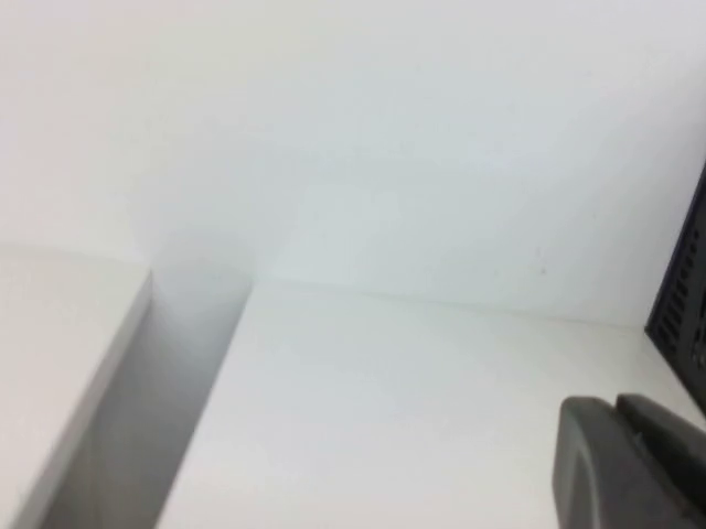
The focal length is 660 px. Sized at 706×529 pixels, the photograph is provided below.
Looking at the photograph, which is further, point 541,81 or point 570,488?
point 541,81

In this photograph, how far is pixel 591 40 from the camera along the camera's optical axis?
527 mm

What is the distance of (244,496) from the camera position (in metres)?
0.405

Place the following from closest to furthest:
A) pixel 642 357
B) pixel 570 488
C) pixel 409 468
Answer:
pixel 570 488, pixel 409 468, pixel 642 357

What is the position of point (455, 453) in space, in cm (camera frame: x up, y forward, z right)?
(-12.6, 46.6, 7.4)

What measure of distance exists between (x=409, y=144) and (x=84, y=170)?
0.283 metres

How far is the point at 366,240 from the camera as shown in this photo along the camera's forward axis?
61.1 cm

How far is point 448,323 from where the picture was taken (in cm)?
62.7

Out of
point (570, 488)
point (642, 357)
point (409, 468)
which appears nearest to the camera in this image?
point (570, 488)

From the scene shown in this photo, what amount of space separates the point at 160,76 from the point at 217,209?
12.2cm

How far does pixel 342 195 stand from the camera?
0.589 m

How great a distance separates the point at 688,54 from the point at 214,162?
396 mm

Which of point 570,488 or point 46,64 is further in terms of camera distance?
point 46,64

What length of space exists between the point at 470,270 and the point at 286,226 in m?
0.177

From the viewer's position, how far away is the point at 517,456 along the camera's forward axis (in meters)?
0.472

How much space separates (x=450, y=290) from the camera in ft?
2.082

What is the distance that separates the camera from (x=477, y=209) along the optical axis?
1.953ft

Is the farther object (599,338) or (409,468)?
(599,338)

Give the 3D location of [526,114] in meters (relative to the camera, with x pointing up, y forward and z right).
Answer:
(0.132, 0.555, 0.147)

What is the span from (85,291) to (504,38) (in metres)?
0.416

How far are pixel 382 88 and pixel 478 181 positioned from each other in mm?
117

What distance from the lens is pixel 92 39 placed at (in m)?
0.531

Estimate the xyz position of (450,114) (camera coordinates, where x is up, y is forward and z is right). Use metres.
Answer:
(0.132, 0.554, 0.085)
